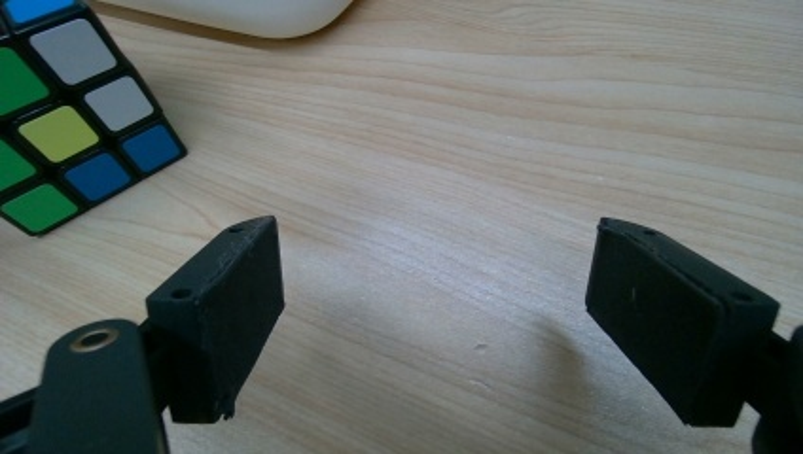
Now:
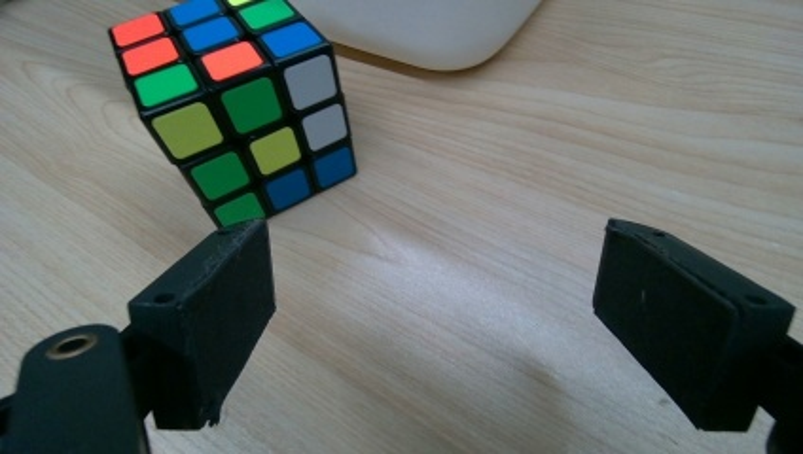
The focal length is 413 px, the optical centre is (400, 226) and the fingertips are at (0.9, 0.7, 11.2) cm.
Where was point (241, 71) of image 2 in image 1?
out of view
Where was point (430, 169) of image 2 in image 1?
[265, 140]
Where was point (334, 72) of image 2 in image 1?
[104, 39]
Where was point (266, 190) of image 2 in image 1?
[66, 179]
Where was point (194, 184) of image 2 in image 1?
out of view
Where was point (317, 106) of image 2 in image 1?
[98, 80]
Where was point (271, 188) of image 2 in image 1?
[73, 177]
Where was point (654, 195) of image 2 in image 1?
[490, 142]
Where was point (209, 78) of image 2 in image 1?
out of view
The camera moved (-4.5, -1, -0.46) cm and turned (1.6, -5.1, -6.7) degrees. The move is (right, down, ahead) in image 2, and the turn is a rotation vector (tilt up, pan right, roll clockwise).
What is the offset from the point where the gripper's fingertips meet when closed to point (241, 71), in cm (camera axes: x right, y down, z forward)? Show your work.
Same point in image 1: out of view, so can't triangulate
Estimated depth ≈ 11.3 cm
Right of the camera = (x - centre x) × depth / focal length = (241 - 400) × 11.3 / 413 = -4.4 cm
Down from the camera = (y - centre y) × depth / focal length = (71 - 226) × 11.3 / 413 = -4.2 cm
From the fingertips = (right, down, depth) - fingertips = (-4.4, -4.2, 11.3) - (0.9, 0.7, 11.2) = (-5.3, -4.9, 0.1) cm
Would the fingertips close on that exact spot? no
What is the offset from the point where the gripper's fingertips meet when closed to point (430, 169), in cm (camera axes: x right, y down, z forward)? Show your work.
Same point in image 1: (265, 140)
Lens distortion: small
With the camera's turn undone = (265, 140) rotated by (-1.6, 5.1, 6.7) degrees = (315, 141)
Disparity in x = 315 - 430 = -115 px
Pixels from centre = 315 - 400 = -85 px
Depth = (focal length × move right - pixels from centre × move ahead) / disparity = (413 × (-4.5) - (-85) × (-0.46)) / (-115) = (-1858.5 - 39.1) / (-115) = -1897.6 / (-115) = 16.5 cm
Right of the camera = (x - centre x) × depth / focal length = (430 - 400) × 16.5 / 413 = 1.2 cm
Down from the camera = (y - centre y) × depth / focal length = (169 - 226) × 16.5 / 413 = -2.3 cm
From the fingertips = (right, down, depth) - fingertips = (1.2, -2.3, 16.5) - (0.9, 0.7, 11.2) = (0.3, -3.0, 5.3) cm
Would the fingertips close on that exact spot? no
